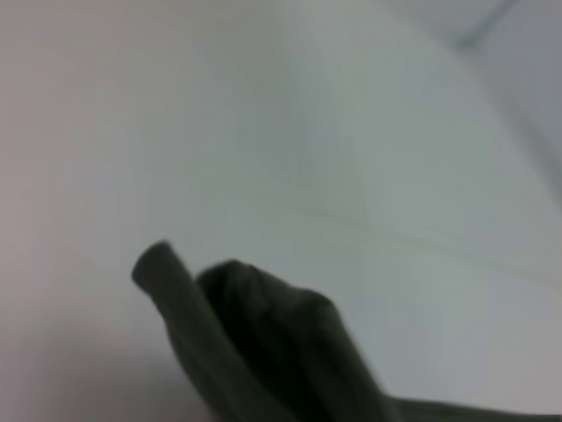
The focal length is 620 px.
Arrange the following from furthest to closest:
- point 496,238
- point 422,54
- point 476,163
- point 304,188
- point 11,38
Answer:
point 422,54, point 476,163, point 496,238, point 304,188, point 11,38

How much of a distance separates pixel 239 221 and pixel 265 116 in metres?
0.173

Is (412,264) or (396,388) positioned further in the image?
(412,264)

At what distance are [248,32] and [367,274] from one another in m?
0.334

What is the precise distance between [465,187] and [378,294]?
0.376m

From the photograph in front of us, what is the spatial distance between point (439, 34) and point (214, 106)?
2.520ft

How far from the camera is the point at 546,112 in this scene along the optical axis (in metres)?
1.017

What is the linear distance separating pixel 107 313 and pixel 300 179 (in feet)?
0.887

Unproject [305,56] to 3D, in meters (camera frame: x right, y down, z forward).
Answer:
(0.030, -0.193, 0.777)

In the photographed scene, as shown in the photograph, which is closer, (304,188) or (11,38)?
(11,38)

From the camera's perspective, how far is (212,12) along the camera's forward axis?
0.682 meters

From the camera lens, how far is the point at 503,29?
1111mm

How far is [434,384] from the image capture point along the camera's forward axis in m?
0.482

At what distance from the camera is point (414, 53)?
3.688 ft

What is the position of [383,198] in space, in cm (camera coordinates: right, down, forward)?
(10.8, -1.3, 64.8)

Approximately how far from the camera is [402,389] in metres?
0.453

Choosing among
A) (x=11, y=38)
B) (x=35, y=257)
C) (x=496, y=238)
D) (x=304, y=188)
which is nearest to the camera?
(x=35, y=257)

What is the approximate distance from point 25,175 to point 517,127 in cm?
88.9

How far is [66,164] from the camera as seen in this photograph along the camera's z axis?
386 millimetres

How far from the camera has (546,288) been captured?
2.560 ft

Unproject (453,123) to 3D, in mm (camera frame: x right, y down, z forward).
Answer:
(278, -141, 999)

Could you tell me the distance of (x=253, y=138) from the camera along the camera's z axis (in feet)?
1.831

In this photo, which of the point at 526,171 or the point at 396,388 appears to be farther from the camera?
the point at 526,171
